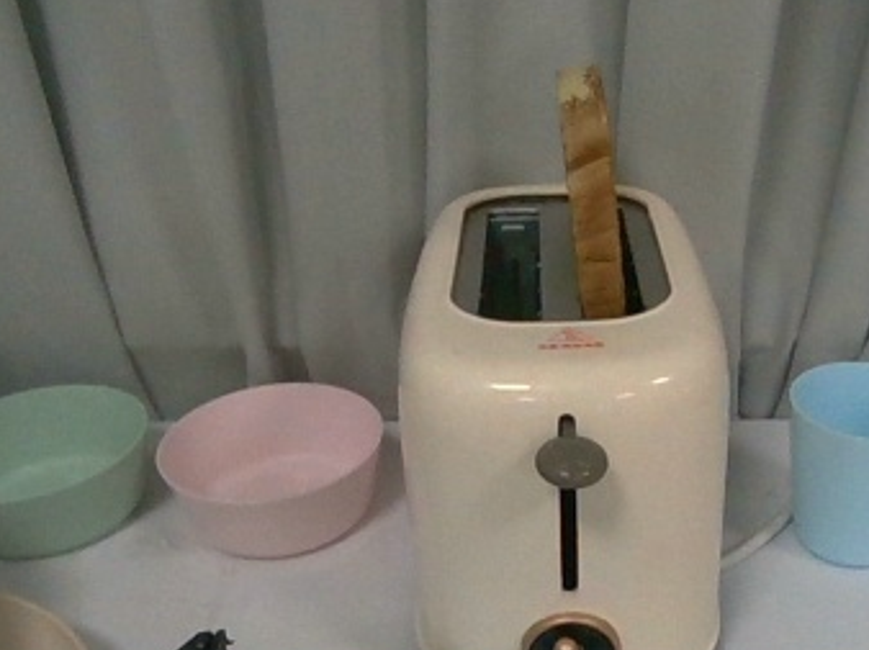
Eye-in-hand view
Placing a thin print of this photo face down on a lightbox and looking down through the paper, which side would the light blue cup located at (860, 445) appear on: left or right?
Left
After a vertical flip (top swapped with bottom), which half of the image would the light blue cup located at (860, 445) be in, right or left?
Right
